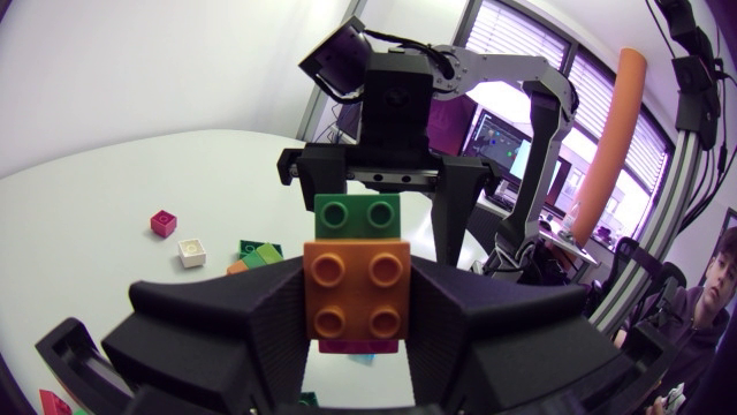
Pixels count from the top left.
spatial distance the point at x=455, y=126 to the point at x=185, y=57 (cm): 145
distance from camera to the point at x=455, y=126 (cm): 151
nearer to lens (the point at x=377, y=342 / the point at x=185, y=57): point at x=377, y=342
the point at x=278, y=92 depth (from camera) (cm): 107
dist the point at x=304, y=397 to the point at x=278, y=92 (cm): 112
